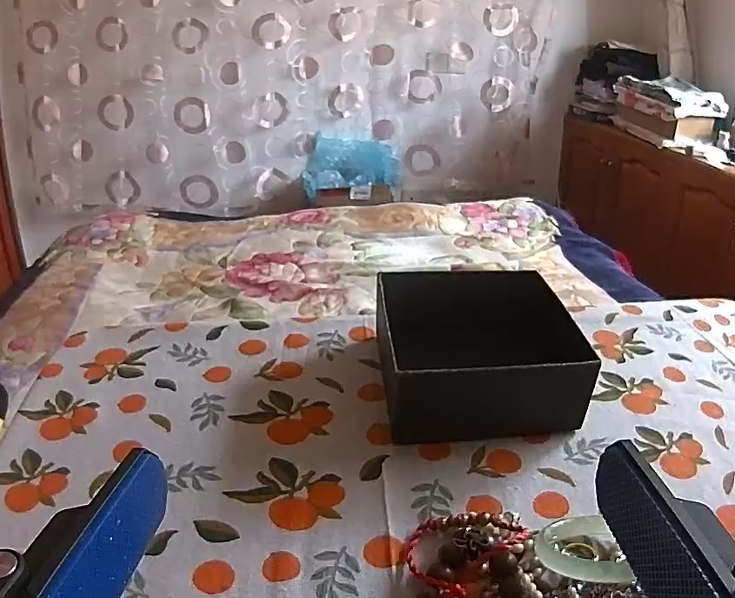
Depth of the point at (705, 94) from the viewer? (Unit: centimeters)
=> roughly 154.0 centimeters
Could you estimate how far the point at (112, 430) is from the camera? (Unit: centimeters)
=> roughly 32.1 centimeters
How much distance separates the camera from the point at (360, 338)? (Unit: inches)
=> roughly 16.8 inches
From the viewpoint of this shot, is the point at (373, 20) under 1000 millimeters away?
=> nope
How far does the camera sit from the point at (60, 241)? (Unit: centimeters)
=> roughly 128.9 centimeters
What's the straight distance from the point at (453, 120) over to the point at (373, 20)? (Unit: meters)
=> roughly 0.534 meters
